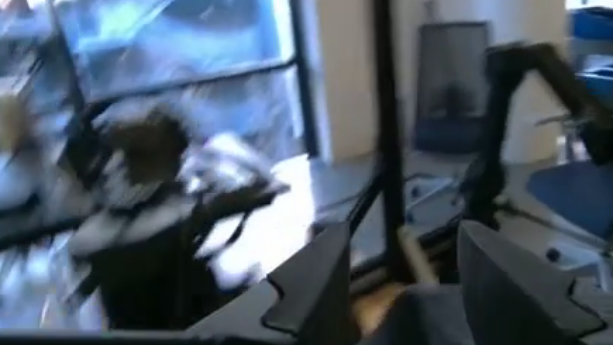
(1) Is the point at (484, 165) or is the point at (286, 45) the farther one from the camera?
a. the point at (286, 45) b. the point at (484, 165)
Solution: a.
(2) The point at (598, 296) is how far from the camera?
a. 4.0 centimetres b. 10.3 centimetres c. 2.5 centimetres d. 6.4 centimetres
Solution: d.
(3) How far away from the viewer does the point at (269, 106) sit?
a. 254.6 centimetres b. 368.8 centimetres c. 774.0 centimetres d. 534.3 centimetres
Solution: b.
